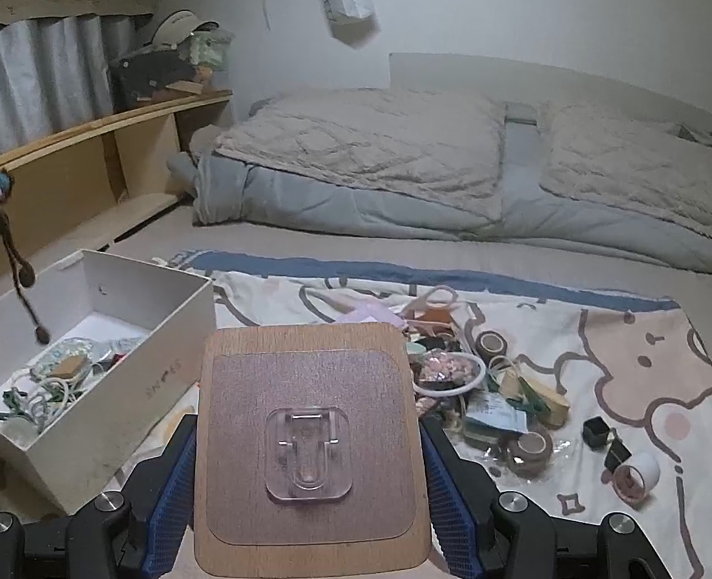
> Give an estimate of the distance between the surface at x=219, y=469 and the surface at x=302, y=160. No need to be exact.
Just about 88 centimeters.
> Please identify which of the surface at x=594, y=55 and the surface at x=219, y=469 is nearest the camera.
the surface at x=219, y=469
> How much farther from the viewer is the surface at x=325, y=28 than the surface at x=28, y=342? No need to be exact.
The surface at x=325, y=28 is 66 centimeters farther back.
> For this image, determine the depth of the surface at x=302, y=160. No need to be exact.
The camera is 90 centimeters from the surface at x=302, y=160.
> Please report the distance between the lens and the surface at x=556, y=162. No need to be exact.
84 centimeters, roughly.
